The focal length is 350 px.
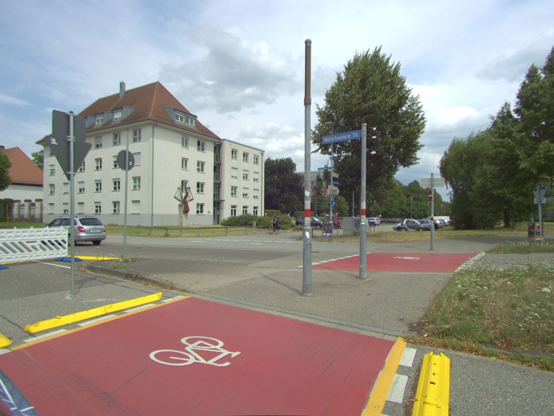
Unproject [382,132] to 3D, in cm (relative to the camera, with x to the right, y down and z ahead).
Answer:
(637, -443, 2098)

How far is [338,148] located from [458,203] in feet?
77.0

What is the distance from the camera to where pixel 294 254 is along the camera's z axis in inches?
555

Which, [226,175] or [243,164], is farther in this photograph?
[243,164]

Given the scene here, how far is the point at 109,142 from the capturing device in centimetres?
4216

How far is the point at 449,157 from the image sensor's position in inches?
1485

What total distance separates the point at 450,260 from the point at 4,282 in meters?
13.1

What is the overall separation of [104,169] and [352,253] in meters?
37.4

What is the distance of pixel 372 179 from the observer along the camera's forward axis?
2330cm

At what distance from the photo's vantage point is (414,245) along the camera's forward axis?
18445 millimetres

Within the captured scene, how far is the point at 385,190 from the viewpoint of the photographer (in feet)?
70.5

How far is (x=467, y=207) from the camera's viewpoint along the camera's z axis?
40648 millimetres

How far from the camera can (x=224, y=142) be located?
4955cm

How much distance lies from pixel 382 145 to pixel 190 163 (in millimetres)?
28585

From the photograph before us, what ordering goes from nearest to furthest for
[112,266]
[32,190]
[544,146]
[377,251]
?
1. [112,266]
2. [377,251]
3. [544,146]
4. [32,190]

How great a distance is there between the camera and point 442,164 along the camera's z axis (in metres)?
39.4

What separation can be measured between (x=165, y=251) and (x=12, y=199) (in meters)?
63.6

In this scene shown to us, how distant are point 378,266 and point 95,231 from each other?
1365 centimetres

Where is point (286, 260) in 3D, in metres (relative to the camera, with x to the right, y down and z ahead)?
(0.31, 1.73, 11.74)

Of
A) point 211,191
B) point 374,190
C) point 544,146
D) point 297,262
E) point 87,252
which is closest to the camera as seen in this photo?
point 297,262

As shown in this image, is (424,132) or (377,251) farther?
(424,132)

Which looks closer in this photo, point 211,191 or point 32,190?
point 211,191

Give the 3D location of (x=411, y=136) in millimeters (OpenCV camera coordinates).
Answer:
(8083, -4198, 20866)
